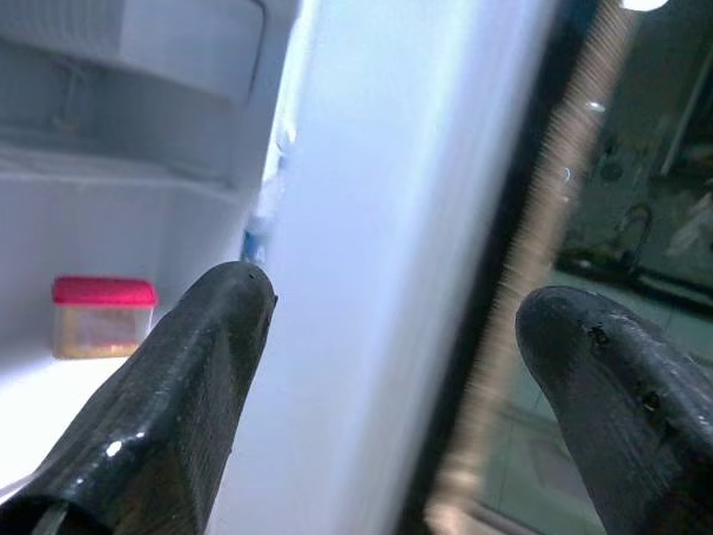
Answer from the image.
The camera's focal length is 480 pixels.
How far from the camera would you say the surface at (583, 316) is? Use inches. No need to be exact. Reply in plain English.
From the viewpoint of this photo, the surface at (583, 316) is 3in away.
Depth reading at the surface at (614, 312)? Use inches. No need to be exact. Reply in plain English.
The surface at (614, 312) sits 3in from the camera.
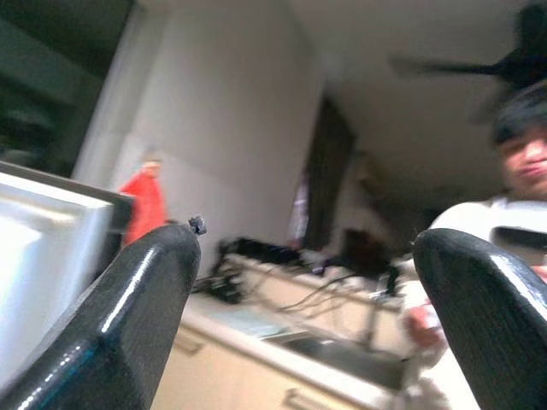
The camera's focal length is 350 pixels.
How far from the camera would you say the counter at (246, 342) is? Use inches. No need to be exact. Reply in plain English.
From the viewpoint of this photo, the counter at (246, 342) is 43in away.
Depth reading at the surface at (248, 349)? Use inches. No need to be exact. Reply in plain English.
The surface at (248, 349) sits 41in from the camera.
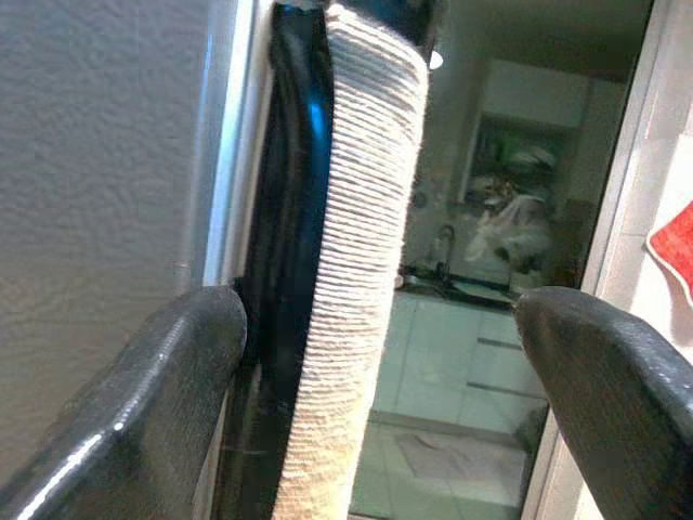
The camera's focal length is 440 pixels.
How far from the camera would you say the beige cloth at (364, 271) is? Use inches. No need to be exact. Reply in plain English.
From the viewpoint of this photo, the beige cloth at (364, 271) is 4in away.
Depth reading at the surface at (280, 49)? Use inches. No need to be exact. Reply in plain English.
The surface at (280, 49) sits 4in from the camera.
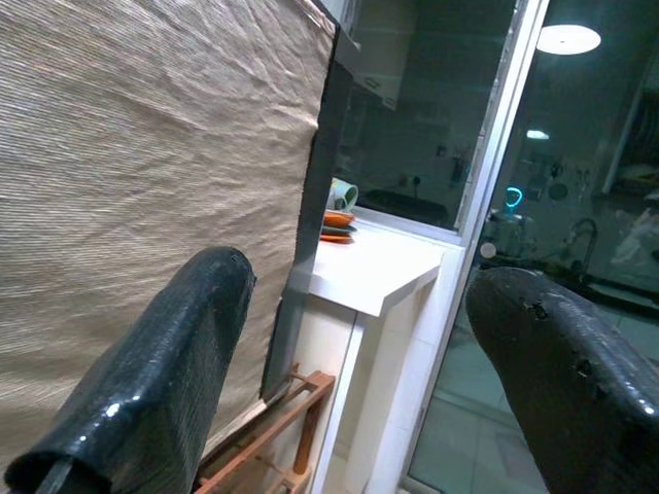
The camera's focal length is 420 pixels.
How far from the camera would you say the surface at (63, 340) is? Use inches. No need to be exact. Reply in plain English.
From the viewpoint of this photo, the surface at (63, 340) is 9in away.
Depth reading at the surface at (113, 233)? Use inches. No need to be exact. Reply in plain English.
The surface at (113, 233) sits 10in from the camera.
